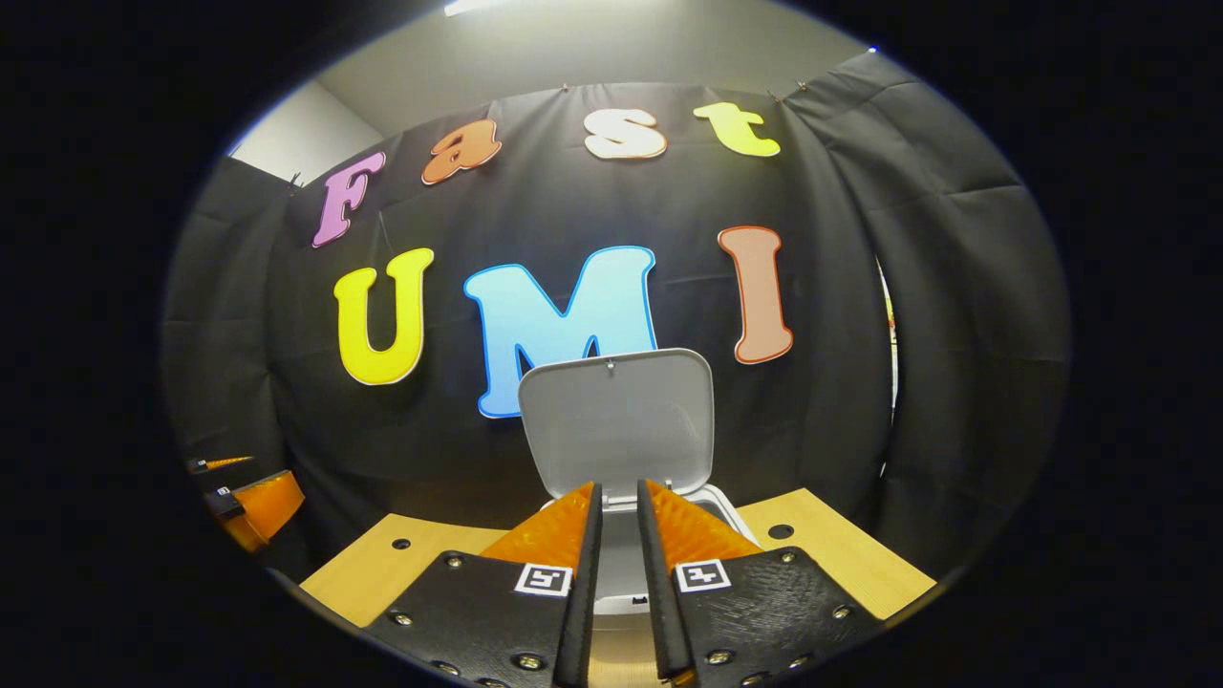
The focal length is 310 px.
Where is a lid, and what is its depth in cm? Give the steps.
Position in the image: (617, 409)
Endpoints: (527, 438), (713, 417)
Apparent span = sqrt((713 - 527)^2 + (438 - 417)^2) = 187 px
Physical span: about 18.4 cm
Distance from the camera = focal length * physical span / apparent span = 310 * 18.4 / 187 = 30.5 cm
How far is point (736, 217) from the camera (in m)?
0.525
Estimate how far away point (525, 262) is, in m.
0.508
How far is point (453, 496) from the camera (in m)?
0.550
